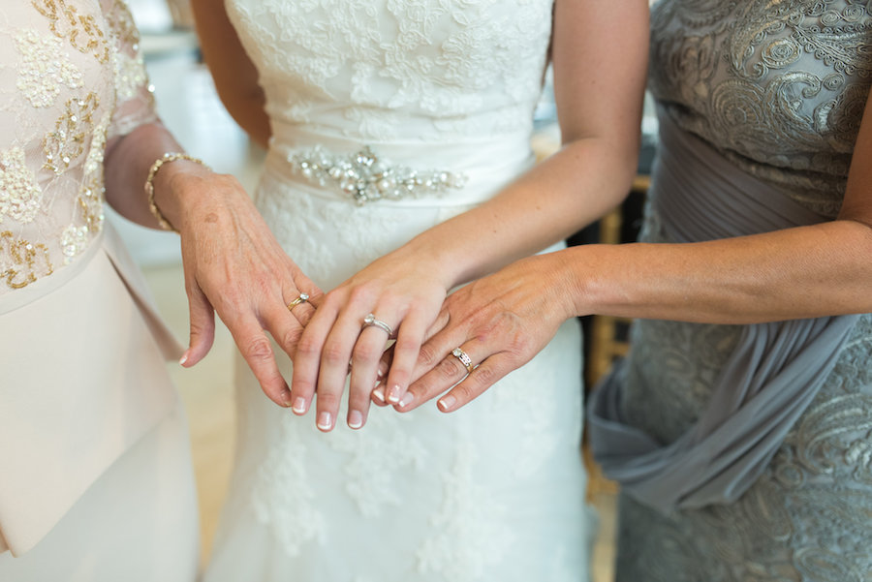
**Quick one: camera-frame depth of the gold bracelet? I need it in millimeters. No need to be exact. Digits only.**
785

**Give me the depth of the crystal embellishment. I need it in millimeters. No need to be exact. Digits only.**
794

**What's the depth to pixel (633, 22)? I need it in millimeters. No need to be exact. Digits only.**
758

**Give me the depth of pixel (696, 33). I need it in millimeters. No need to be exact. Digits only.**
782

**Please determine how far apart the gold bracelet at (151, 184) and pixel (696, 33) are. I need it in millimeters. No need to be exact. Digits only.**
438

